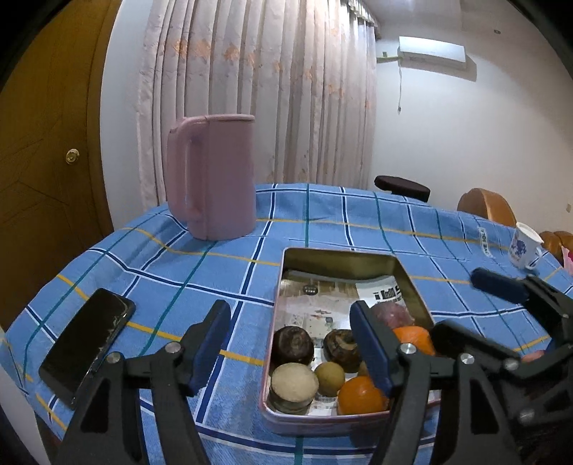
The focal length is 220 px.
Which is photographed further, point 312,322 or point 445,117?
point 445,117

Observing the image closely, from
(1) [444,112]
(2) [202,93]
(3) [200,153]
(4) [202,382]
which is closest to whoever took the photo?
(4) [202,382]

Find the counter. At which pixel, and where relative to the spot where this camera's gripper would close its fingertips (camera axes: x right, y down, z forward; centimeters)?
[222,258], offset (-9.8, -1.8, 18.8)

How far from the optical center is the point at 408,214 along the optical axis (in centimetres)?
44.0

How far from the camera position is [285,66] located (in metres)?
1.022

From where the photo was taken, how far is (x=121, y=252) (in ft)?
0.879

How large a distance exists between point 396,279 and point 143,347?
30.3 cm

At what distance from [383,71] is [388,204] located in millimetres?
2619

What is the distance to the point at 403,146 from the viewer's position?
7.135 ft

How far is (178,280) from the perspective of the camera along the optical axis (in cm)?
26.2

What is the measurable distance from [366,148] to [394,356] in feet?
8.564

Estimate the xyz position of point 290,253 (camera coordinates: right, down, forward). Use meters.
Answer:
(0.003, 0.008, 0.271)

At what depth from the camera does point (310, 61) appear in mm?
1074

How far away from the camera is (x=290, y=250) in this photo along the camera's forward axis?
268 mm

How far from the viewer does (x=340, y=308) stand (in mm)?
242

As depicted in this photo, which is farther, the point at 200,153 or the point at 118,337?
the point at 200,153

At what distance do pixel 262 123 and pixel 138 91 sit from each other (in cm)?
74.7

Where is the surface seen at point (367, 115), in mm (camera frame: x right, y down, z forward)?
(882, -1455, 2020)
